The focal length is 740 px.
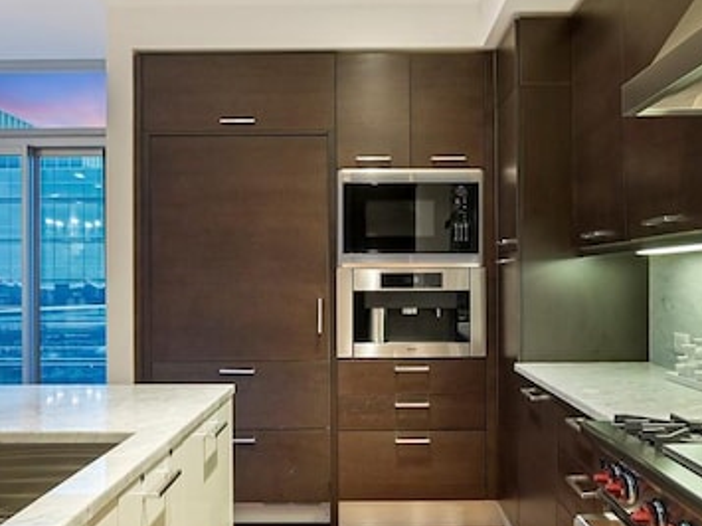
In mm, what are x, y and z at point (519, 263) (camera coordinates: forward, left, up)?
(3350, -766, -5)

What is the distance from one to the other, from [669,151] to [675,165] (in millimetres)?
63

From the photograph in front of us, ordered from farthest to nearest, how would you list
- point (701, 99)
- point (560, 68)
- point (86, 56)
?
point (86, 56)
point (560, 68)
point (701, 99)

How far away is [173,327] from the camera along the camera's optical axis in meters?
3.89

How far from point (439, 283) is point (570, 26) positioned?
139cm

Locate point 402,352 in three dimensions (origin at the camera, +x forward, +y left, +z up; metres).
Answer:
(3.86, -0.27, -0.47)

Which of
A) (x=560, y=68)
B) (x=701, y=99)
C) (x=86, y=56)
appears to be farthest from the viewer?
(x=86, y=56)

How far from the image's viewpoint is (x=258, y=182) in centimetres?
390

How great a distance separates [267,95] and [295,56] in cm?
26

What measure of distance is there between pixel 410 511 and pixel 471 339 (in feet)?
3.16

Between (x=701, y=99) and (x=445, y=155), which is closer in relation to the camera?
(x=701, y=99)

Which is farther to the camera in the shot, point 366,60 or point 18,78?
point 18,78

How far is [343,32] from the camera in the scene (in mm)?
3859

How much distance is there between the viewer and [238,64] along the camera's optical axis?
3914 millimetres

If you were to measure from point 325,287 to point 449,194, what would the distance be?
82cm

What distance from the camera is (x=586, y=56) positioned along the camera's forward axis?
308 centimetres

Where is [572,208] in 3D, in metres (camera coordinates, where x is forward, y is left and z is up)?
(3.34, -1.01, 0.25)

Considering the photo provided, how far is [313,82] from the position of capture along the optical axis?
154 inches

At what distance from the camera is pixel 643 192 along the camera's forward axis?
2.41 m

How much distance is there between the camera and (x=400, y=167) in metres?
3.88

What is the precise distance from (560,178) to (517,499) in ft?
4.89

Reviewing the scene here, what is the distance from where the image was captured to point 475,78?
12.8ft

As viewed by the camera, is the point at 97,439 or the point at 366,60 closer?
the point at 97,439
